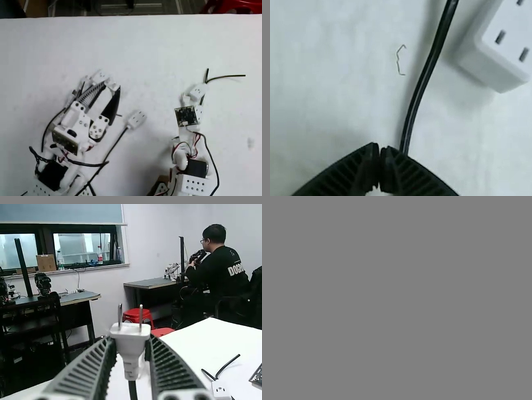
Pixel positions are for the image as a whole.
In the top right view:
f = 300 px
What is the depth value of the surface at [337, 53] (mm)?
134 millimeters
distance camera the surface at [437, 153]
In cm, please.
13.8 centimeters
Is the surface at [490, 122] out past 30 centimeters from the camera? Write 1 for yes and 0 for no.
0
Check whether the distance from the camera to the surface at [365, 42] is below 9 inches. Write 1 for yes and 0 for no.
1
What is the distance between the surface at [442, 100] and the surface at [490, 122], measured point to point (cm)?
2.6 centimeters
